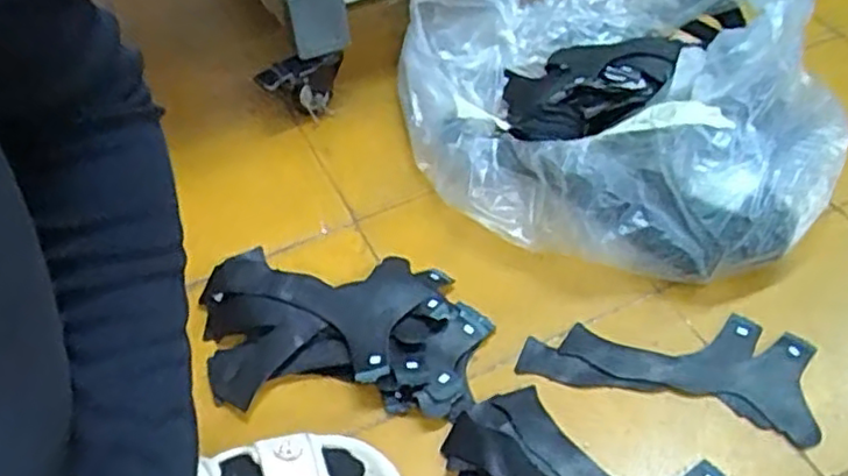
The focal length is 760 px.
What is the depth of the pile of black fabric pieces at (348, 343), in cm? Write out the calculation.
Edges: (206, 321), (494, 332)
Actual size: about 23.4 cm
Apparent size = sqrt((494 - 206)^2 + (332 - 321)^2) = 288 px
Distance from the camera = focal length * actual size / apparent size = 760 * 23.4 / 288 = 61.8 cm
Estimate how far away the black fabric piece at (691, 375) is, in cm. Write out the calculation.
Edges: (519, 355), (822, 436)
Actual size: about 25.1 cm
Apparent size = sqrt((822 - 519)^2 + (436 - 355)^2) = 314 px
Distance from the camera = focal length * actual size / apparent size = 760 * 25.1 / 314 = 60.8 cm
